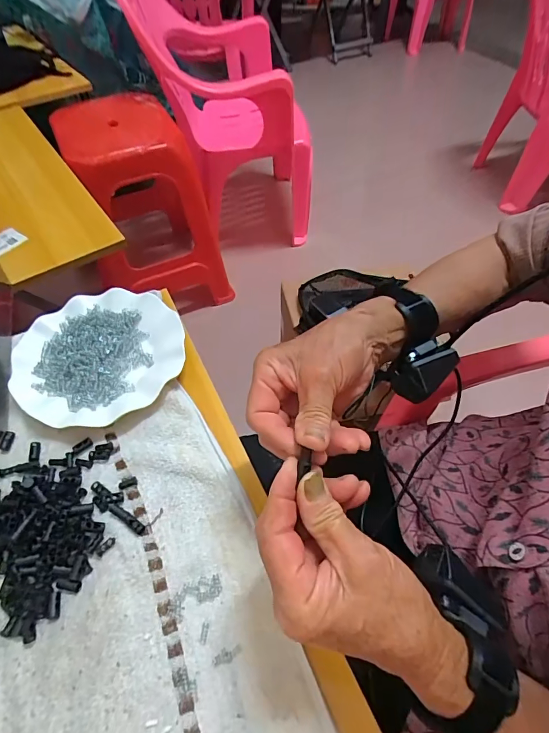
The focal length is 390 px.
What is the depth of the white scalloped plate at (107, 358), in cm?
45.3
